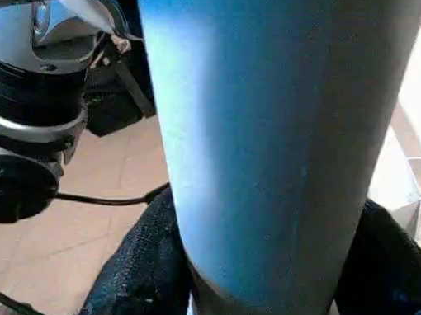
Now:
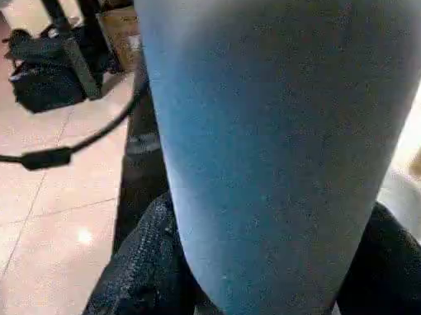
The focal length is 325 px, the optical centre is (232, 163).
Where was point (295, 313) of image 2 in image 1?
on the gripper
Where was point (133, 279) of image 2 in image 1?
on the gripper
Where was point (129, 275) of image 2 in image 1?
on the gripper
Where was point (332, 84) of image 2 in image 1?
on the gripper
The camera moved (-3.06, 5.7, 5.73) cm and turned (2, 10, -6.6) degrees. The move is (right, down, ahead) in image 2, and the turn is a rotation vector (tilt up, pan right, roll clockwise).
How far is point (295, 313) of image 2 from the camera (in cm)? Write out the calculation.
Match in image 1: it moves with the camera, so can't triangulate
Depth by eye ≈ 7.1 cm
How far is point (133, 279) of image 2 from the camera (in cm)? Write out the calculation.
Match in image 1: it moves with the camera, so can't triangulate
Depth by eye ≈ 6.1 cm
